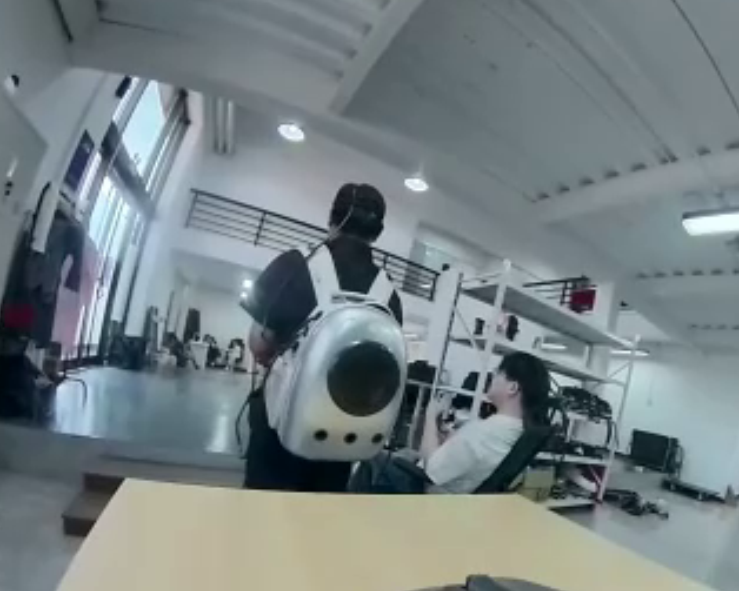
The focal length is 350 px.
distance from the surface at (467,154) to the surface at (613,514) is roughly 3.65 m
From the lens, the surface at (695,559) is about 1.53 m away.
The range from the camera to the surface at (660,382) is 4.19 m.
Between the surface at (549,319) and the surface at (589,161), the lens is nearest to the surface at (589,161).
Straight-line distance, the surface at (549,319) to the surface at (650,248): 1.36 m.
The distance from the camera to the surface at (650,248) is 2.92 m.
In camera coordinates, the surface at (613,514) has a depth of 2.50 m.
In camera coordinates, the surface at (467,154) has a depth of 2.83 m.
